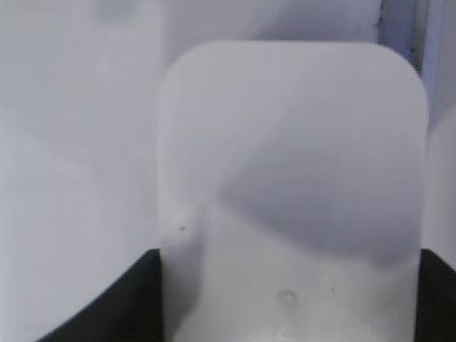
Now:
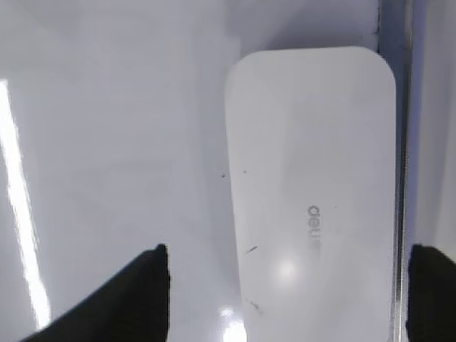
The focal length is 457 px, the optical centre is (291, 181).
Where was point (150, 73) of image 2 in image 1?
[70, 57]
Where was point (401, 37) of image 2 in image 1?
[410, 34]
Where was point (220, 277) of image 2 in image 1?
hidden
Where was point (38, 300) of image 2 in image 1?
out of view
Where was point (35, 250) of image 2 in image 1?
out of view
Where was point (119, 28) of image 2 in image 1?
out of view
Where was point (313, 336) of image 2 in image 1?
out of view
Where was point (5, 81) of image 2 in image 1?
out of view
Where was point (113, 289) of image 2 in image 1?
on the gripper
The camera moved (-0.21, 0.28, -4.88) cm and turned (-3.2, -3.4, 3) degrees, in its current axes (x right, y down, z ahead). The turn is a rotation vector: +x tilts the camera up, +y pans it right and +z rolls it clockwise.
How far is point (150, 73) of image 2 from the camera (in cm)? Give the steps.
In image 1: (70, 57)
Lens distortion: small
Corrected for the turn = (70, 57) rotated by (3.2, 3.4, -3) degrees = (93, 44)
Shift in x = 93 − 150 = -57 px
Pixels from centre = 93 − 291 = -198 px
Depth = (focal length × move right − pixels from centre × move ahead) ÷ shift = (457 × (-0.21) − (-198) × (-4.88)) ÷ (-57) = (-95.97 − 966.24) ÷ (-57) = -1062.21 ÷ (-57) = 18.6 cm
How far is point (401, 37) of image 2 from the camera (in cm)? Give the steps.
In image 1: (410, 34)
Lens distortion: small
Corrected for the turn = (410, 34) rotated by (3.2, 3.4, -3) degrees = (433, -5)
Shift in y = -5 − 37 = -42 px
Pixels from centre = -5 − 181 = -186 px
Depth = (focal length × move down − pixels from centre × move ahead) ÷ shift = (457 × 0.28 − (-186) × (-4.88)) ÷ (-42) = (127.96 − 907.68) ÷ (-42) = -779.72 ÷ (-42) = 18.6 cm
